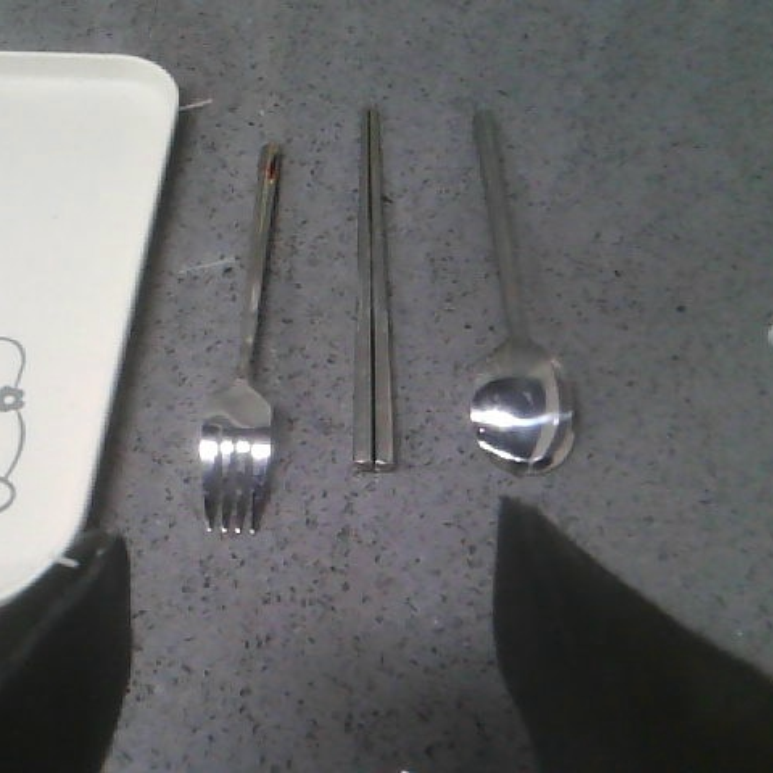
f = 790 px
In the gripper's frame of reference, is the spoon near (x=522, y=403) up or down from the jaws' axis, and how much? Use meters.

0.041 meters down

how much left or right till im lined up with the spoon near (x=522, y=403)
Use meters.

0.075 meters right

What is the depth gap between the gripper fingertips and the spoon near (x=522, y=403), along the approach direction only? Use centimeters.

16.5 centimeters

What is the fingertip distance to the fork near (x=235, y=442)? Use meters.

0.163 meters

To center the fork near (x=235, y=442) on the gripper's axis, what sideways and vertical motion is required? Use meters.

0.027 meters left / 0.051 meters down

